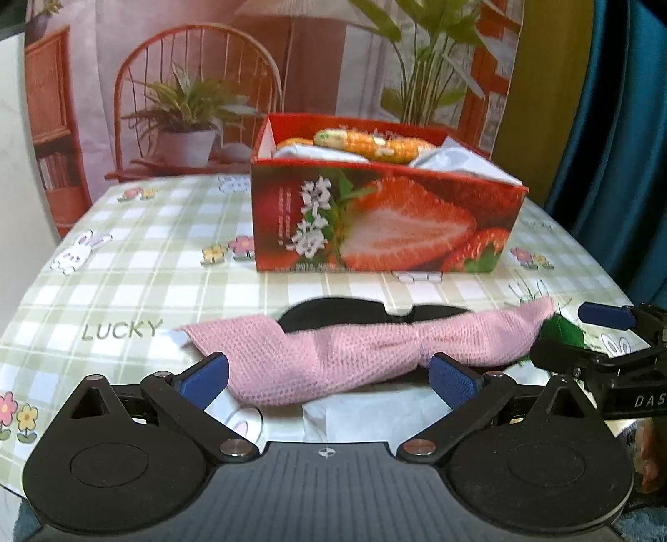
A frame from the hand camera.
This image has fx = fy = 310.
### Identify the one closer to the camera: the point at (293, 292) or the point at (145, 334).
point at (145, 334)

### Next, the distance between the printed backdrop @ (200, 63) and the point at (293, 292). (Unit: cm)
53.8

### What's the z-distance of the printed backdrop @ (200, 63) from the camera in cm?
48.1

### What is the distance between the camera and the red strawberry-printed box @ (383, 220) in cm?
30.5

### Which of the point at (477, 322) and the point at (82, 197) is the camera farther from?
point at (82, 197)

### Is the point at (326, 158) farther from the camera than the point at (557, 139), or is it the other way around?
point at (557, 139)

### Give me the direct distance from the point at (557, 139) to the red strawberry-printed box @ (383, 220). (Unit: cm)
73.6

